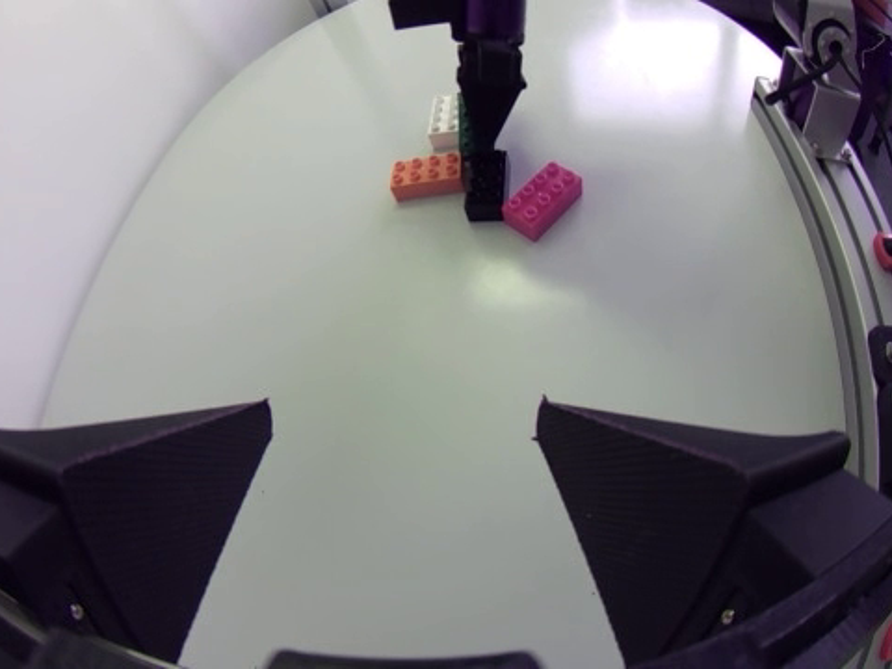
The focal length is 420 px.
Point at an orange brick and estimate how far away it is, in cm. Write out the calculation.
Position in the image: (426, 177)
Edge pixels: (391, 181), (459, 171)
Size in pixels = sqrt((459 - 391)**2 + (181 - 171)**2) = 69 px
Physical size ~ 5.9 cm
Depth = focal length * physical size / size in pixels = 420 * 5.9 / 69 = 35.9 cm
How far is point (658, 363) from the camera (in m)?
0.228
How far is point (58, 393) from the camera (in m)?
0.443
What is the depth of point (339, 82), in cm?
53.3
